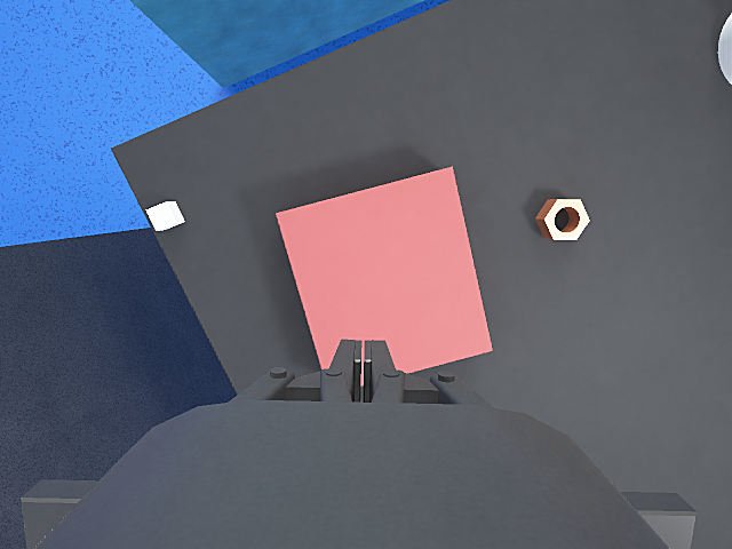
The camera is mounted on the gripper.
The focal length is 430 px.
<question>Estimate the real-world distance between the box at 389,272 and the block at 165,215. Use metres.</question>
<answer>Approx. 0.210 metres.</answer>
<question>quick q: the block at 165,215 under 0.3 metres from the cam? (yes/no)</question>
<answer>No.</answer>
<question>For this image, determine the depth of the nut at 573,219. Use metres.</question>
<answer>Approx. 0.420 metres.</answer>
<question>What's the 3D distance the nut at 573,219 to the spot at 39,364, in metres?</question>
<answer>Approx. 0.735 metres.</answer>
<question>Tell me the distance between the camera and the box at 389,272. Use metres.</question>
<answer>Approx. 0.385 metres.</answer>
